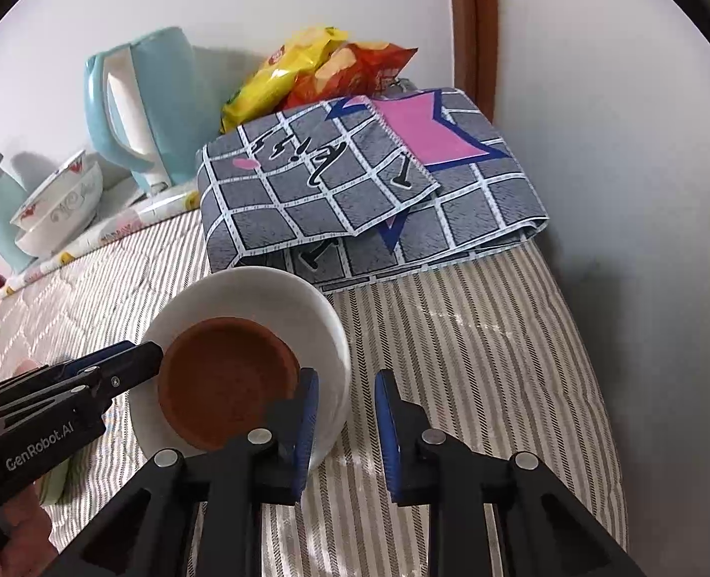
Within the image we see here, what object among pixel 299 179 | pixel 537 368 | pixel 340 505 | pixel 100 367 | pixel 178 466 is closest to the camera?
pixel 178 466

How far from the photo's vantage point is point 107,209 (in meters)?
0.36

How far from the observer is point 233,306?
16.7 centimetres

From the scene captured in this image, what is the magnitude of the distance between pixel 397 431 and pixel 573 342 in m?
0.17

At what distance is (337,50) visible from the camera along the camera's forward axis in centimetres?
24.0

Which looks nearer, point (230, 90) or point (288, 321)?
point (288, 321)

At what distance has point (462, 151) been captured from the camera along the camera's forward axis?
0.725 ft

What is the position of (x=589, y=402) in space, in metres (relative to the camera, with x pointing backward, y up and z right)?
(-0.149, -0.073, 0.155)

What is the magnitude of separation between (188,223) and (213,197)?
11.0 centimetres

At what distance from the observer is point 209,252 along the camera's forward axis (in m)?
0.19

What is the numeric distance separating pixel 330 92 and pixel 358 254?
0.499 ft

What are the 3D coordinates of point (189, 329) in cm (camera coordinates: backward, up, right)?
(-14.3, -2.1, -8.6)

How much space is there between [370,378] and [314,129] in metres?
0.20

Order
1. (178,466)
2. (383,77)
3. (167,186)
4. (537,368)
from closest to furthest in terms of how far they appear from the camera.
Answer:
(178,466) → (537,368) → (383,77) → (167,186)

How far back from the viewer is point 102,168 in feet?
1.25

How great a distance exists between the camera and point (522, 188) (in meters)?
0.19

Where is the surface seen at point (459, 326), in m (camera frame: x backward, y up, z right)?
(-0.193, -0.024, 0.068)

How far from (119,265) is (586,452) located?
452mm

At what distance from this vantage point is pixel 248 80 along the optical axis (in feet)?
1.00

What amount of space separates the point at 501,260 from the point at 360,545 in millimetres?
214

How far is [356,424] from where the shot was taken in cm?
16.4

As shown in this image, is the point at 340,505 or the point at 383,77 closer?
the point at 340,505

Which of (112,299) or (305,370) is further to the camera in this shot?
(112,299)
